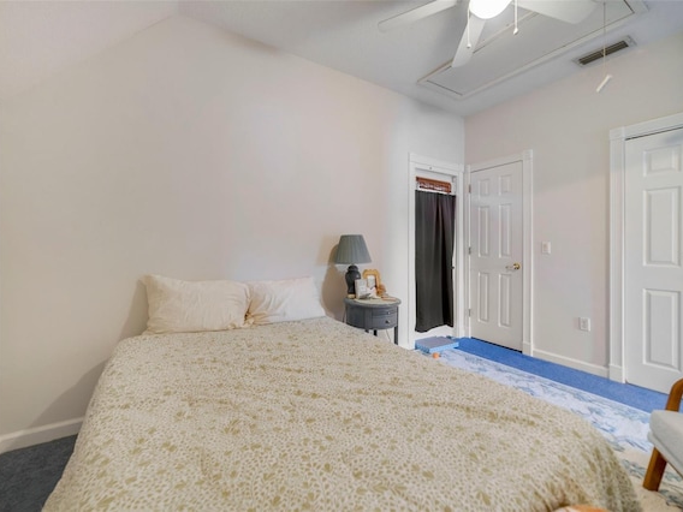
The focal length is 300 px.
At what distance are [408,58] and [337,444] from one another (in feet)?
9.46

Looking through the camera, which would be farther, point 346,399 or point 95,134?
point 95,134

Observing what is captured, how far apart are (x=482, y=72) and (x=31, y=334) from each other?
12.8 feet

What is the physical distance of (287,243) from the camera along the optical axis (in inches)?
98.7

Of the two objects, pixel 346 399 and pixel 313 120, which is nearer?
pixel 346 399

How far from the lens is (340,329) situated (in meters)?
1.91

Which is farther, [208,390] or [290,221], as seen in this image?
[290,221]

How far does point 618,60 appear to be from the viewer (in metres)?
2.54

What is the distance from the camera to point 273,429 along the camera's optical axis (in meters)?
0.88

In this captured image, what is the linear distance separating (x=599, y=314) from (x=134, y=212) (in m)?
3.81

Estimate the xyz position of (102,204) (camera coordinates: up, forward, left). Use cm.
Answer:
(32, 187, 150)

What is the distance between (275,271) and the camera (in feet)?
8.02

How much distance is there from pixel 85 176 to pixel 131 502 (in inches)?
76.7

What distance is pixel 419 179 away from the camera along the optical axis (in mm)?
3435

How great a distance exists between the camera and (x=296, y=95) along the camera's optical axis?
258cm

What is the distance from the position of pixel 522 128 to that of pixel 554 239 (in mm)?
1235

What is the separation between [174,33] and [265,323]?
2138 mm

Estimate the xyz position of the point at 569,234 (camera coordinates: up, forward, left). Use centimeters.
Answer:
(20, 285, -216)

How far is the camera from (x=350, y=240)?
2580mm

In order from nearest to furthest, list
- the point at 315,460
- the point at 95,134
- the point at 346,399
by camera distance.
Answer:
the point at 315,460 → the point at 346,399 → the point at 95,134

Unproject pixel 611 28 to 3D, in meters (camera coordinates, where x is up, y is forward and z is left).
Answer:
(1.64, 2.17, -1.94)

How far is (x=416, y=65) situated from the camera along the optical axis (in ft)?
8.77

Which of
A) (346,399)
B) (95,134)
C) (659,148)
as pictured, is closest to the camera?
(346,399)
